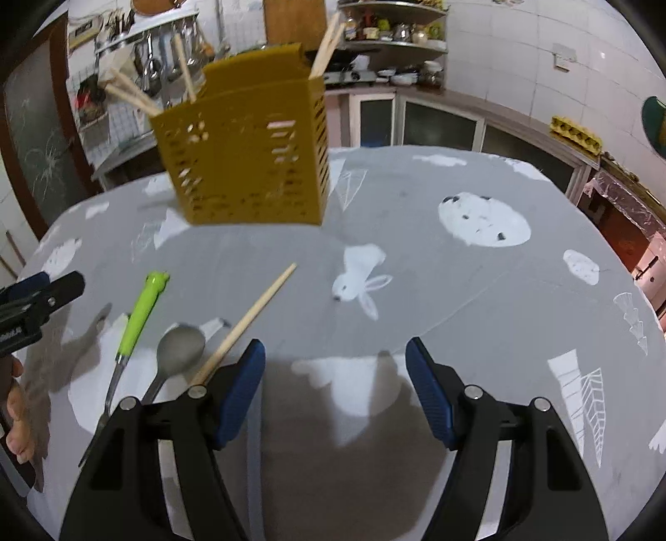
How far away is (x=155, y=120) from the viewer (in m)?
0.157

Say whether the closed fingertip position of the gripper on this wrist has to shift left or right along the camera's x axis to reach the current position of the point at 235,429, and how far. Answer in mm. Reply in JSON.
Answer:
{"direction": "left", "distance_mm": 34}

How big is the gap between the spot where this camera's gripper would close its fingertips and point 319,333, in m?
0.028

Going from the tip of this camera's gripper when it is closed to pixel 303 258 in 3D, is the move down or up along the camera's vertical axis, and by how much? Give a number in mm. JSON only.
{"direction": "up", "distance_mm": 49}

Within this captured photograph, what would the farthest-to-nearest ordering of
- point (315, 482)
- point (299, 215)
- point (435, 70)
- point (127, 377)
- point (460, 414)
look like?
1. point (435, 70)
2. point (299, 215)
3. point (127, 377)
4. point (315, 482)
5. point (460, 414)

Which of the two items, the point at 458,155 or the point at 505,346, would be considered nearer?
the point at 505,346

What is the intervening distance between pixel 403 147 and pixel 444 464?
0.385 m

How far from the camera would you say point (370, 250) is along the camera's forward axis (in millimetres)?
203

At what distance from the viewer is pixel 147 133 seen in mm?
890

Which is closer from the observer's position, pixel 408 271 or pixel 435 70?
pixel 408 271

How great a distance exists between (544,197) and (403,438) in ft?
1.228

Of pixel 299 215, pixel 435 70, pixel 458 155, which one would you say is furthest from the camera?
pixel 435 70

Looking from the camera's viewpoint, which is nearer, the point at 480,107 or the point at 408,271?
the point at 408,271

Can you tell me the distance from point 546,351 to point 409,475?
4.93 inches

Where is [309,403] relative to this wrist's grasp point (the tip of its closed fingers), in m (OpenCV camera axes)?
(-0.014, 0.033, -0.004)

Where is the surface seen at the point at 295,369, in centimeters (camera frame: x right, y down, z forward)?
(-2.2, 5.5, 14.0)

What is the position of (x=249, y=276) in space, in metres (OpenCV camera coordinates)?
(-0.065, 0.002, 0.191)

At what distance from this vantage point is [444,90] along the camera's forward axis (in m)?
1.227

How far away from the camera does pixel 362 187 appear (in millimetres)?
270

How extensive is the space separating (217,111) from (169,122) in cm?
5.2

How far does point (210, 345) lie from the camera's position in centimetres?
15.0

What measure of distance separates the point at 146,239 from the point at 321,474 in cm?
28.3

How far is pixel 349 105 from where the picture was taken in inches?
42.68

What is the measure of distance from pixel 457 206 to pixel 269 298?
0.208 meters

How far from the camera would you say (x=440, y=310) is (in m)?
0.161

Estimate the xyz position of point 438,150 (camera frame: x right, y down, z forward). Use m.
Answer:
(0.162, -0.192, 0.343)

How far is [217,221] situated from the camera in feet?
0.794
